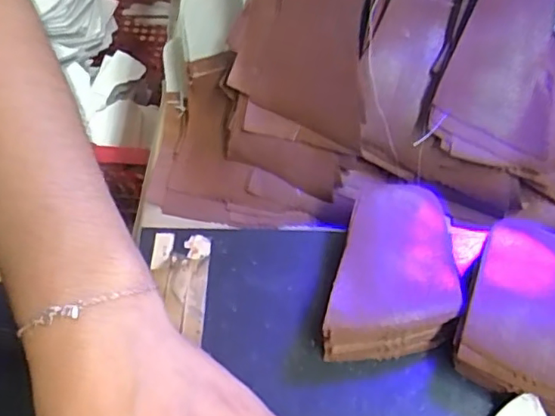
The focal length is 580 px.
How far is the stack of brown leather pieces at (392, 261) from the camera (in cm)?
28.8
